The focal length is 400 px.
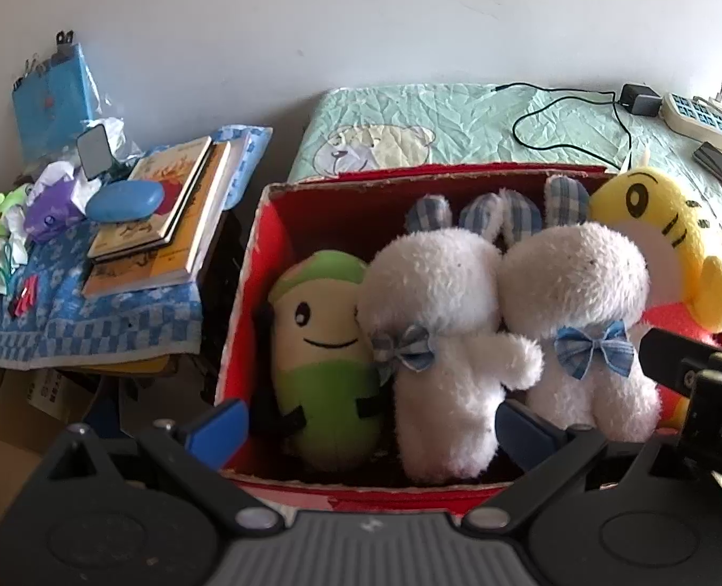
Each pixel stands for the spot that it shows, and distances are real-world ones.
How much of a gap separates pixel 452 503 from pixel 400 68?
0.607 metres

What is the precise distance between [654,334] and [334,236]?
22.4 cm

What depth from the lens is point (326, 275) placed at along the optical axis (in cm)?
22.4

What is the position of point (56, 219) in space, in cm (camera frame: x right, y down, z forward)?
(-53.9, -13.4, 53.9)

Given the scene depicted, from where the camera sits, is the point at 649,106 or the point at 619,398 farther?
the point at 649,106

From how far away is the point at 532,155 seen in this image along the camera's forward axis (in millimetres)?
437

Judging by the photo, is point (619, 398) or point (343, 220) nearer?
point (619, 398)

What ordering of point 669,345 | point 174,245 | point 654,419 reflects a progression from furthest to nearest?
point 174,245, point 654,419, point 669,345

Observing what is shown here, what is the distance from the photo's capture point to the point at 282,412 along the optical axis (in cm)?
20.9

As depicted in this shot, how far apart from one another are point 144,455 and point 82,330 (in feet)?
1.460

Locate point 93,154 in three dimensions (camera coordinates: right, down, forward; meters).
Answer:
(-0.448, -0.235, 0.523)

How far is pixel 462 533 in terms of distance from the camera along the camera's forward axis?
54 millimetres

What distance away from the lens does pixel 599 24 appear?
422mm

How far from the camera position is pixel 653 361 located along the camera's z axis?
10.8 centimetres

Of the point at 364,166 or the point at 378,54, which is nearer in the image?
the point at 364,166

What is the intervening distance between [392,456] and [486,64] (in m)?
0.583

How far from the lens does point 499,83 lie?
0.549 meters

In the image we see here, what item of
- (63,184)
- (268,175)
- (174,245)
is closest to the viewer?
(174,245)

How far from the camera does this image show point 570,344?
0.159 metres

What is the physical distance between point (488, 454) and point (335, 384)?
86 millimetres

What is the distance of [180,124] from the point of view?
0.658 meters

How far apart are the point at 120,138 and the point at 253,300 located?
634 millimetres

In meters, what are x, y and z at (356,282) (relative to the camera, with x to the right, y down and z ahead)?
(-0.003, -0.006, 0.225)
